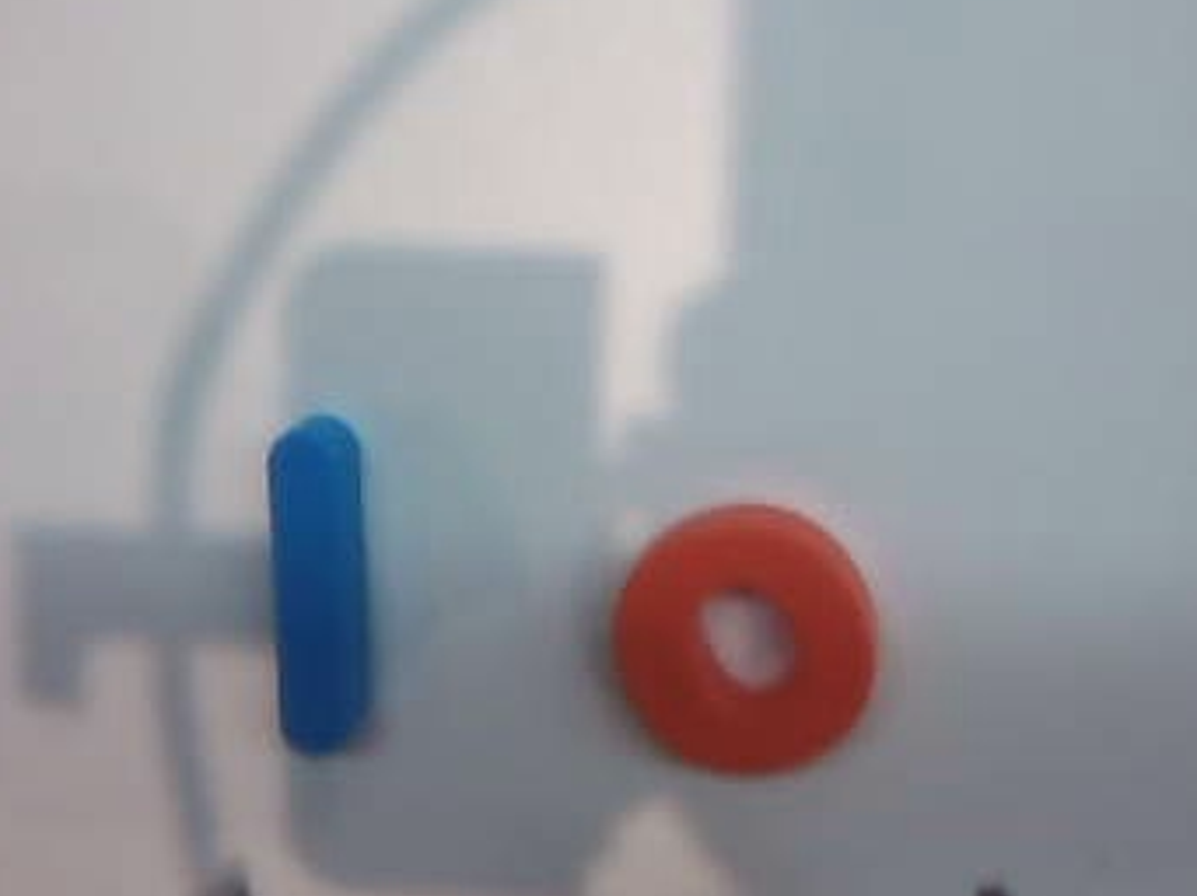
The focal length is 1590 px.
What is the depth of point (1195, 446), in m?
0.15
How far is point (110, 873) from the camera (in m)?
0.17
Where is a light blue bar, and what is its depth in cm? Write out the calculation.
Pixel: (320, 582)
Edges: (312, 414), (329, 753)
Size in pixels = √((329 − 312)² + (753 − 414)²) = 339 px
Actual size ≈ 3.3 cm
Distance from the camera = focal length × actual size ÷ size in pixels = 1590 × 3.3 ÷ 339 = 15.5 cm
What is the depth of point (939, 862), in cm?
15.7
